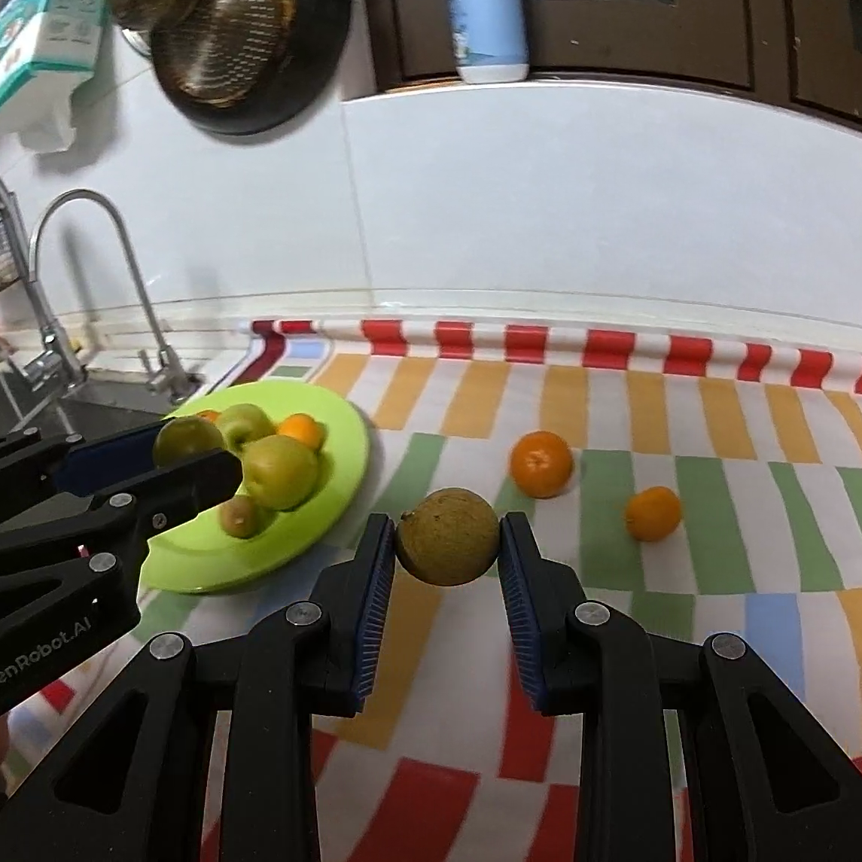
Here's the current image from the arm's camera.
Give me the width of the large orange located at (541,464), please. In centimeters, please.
4
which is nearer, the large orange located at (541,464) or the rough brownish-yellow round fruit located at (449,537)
rough brownish-yellow round fruit
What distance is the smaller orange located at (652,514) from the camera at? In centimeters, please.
24
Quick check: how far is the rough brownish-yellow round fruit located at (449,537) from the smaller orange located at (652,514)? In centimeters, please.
18
